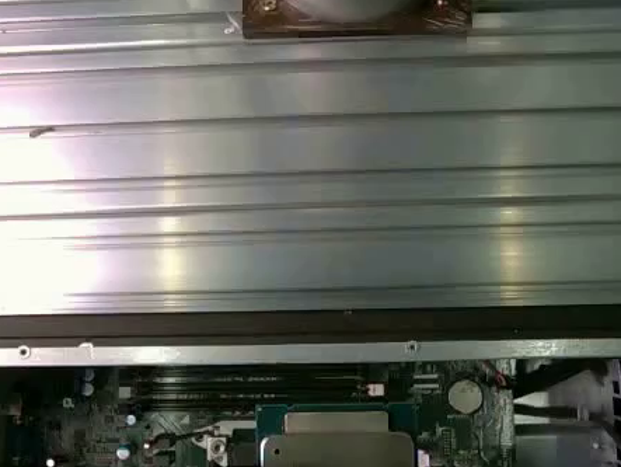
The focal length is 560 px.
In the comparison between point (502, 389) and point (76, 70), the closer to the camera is point (502, 389).
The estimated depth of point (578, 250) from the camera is 0.37m.
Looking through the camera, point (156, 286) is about 0.38m away.
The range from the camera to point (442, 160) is 0.38m.
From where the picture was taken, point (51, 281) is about 0.38m away.
